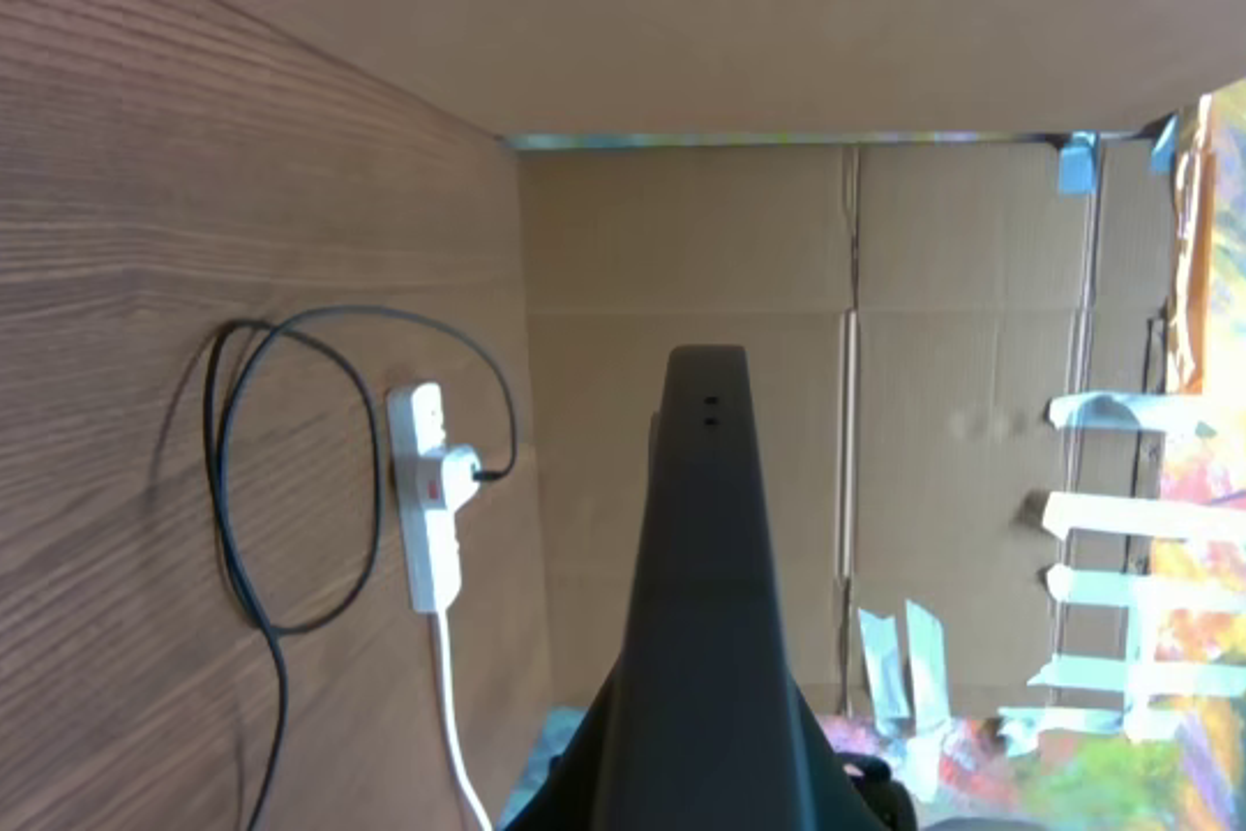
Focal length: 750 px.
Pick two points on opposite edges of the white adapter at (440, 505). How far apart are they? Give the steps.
Physical size ≈ 20.6 cm
Edge pixels: (427, 383), (452, 601)
Size in the image = √((452 - 427)² + (601 - 383)²) = 219 px
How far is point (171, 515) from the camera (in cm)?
39.9
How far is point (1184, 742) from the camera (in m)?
1.095
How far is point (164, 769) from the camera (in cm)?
39.2
